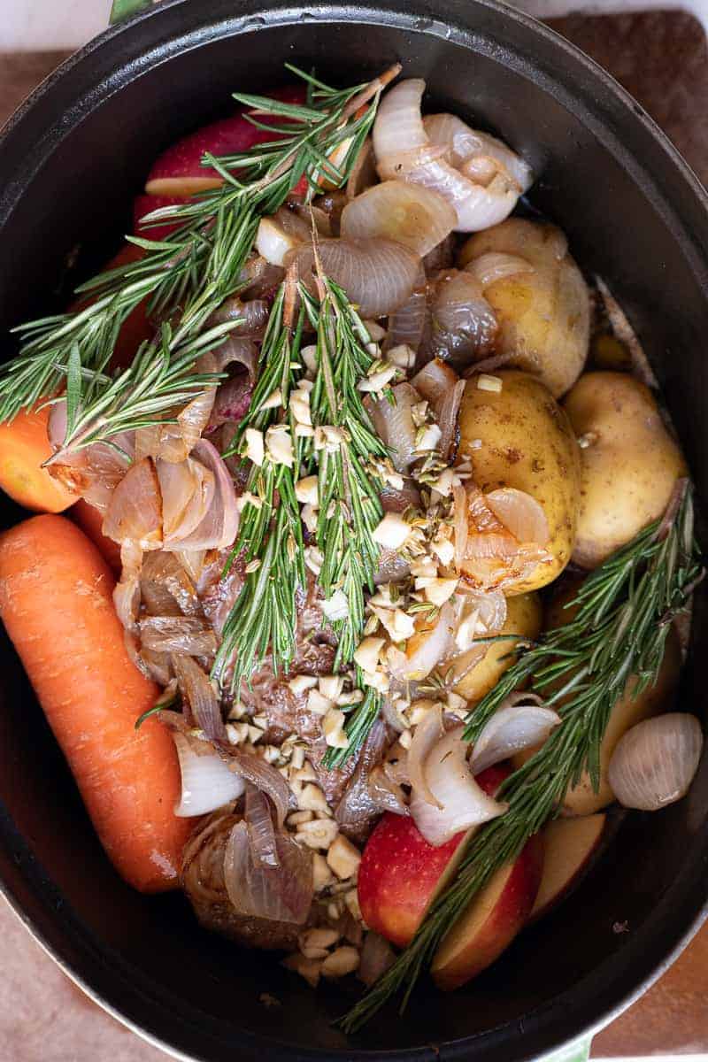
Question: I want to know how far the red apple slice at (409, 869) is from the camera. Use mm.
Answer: 400

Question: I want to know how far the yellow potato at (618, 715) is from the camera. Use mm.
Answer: 413

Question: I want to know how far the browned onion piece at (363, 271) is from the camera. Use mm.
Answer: 374

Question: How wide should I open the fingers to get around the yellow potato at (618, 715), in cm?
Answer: 5.0

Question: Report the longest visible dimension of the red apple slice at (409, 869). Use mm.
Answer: 64

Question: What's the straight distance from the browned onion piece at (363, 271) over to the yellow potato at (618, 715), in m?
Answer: 0.163

